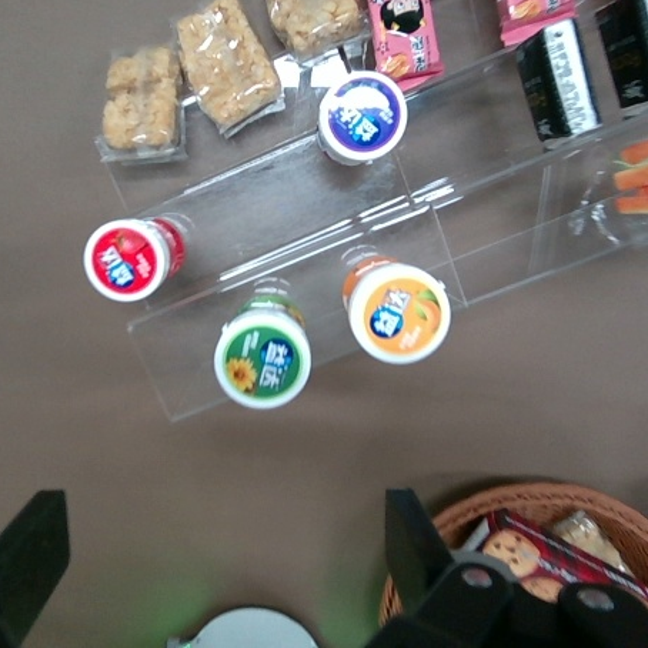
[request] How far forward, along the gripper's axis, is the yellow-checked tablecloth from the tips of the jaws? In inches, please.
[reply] not visible
